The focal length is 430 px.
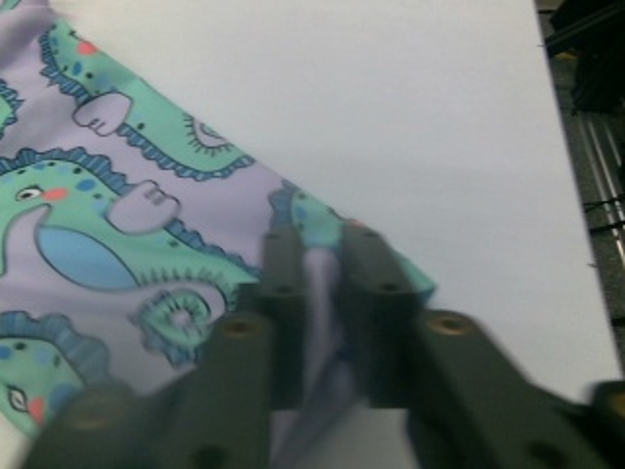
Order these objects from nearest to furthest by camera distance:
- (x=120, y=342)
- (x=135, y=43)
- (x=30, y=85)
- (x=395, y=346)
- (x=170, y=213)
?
(x=395, y=346) → (x=120, y=342) → (x=170, y=213) → (x=30, y=85) → (x=135, y=43)

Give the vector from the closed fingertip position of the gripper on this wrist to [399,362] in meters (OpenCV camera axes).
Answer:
(0.015, 0.016, -0.038)

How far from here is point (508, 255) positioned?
0.149 meters

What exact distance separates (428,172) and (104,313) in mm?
125

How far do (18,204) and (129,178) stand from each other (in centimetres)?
3.8

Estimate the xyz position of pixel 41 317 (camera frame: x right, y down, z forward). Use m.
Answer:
(-0.072, 0.022, 0.108)

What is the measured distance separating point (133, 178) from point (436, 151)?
117mm

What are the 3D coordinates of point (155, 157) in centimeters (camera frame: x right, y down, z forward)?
(-6.0, -2.9, 15.7)

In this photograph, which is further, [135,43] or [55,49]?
[135,43]

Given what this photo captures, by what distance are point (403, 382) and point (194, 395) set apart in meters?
0.038

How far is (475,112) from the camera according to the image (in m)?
0.187

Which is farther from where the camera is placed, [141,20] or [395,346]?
[141,20]

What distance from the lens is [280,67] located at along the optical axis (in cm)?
19.6

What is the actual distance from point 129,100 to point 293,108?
6.8 cm

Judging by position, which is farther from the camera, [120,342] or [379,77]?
[379,77]

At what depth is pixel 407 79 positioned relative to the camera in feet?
0.645

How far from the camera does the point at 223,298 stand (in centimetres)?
11.7

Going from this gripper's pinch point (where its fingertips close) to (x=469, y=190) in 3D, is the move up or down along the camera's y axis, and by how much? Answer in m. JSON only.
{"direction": "up", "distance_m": 0.023}

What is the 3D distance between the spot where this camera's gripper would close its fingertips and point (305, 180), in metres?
0.055

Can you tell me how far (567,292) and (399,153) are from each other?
75 mm

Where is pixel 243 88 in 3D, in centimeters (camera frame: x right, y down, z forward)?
(-3.1, -6.5, 18.6)

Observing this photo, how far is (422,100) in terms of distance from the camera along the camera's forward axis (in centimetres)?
18.9

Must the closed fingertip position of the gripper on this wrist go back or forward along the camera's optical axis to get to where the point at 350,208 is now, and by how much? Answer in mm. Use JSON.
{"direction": "forward", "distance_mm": 43}

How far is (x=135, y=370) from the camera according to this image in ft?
0.319

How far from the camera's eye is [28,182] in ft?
0.480

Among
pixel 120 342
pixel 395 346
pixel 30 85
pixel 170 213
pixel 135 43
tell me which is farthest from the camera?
pixel 135 43

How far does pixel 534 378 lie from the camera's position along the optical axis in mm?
126
